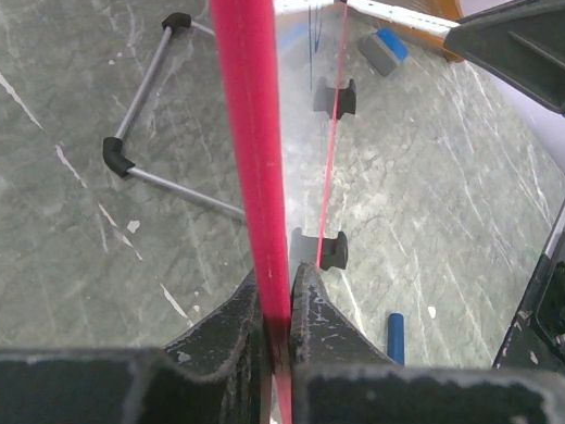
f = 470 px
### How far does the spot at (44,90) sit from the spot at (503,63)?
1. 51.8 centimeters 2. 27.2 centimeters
2.

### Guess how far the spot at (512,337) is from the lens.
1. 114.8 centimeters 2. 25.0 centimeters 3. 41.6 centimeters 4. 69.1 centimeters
3.

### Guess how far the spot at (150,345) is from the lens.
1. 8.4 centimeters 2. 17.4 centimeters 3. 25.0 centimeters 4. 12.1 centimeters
3.

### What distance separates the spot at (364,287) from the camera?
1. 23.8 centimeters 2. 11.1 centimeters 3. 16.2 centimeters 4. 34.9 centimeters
4.

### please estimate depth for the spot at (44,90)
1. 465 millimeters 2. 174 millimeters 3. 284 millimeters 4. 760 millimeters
3.

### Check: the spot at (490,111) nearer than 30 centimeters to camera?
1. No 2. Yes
1.

